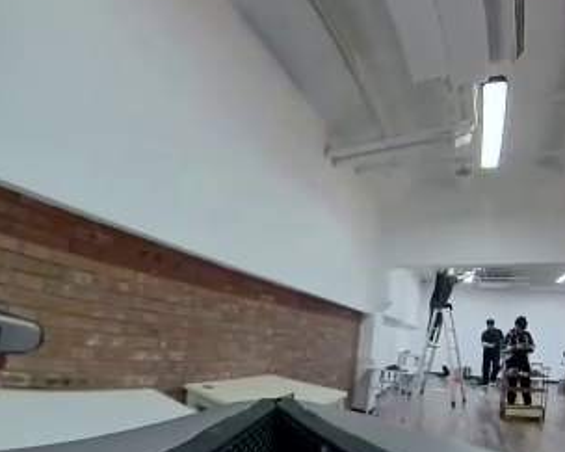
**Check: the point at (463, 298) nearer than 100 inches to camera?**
No.

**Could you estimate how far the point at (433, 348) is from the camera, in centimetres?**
It's roughly 465.1 centimetres from the lens.

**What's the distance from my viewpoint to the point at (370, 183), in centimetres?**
378.6 centimetres or so.

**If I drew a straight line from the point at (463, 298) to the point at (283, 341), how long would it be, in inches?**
Approximately 221.2 inches.

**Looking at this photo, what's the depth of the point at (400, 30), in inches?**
It's about 55.0 inches away.

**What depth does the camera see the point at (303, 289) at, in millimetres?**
Close to 2103 millimetres.

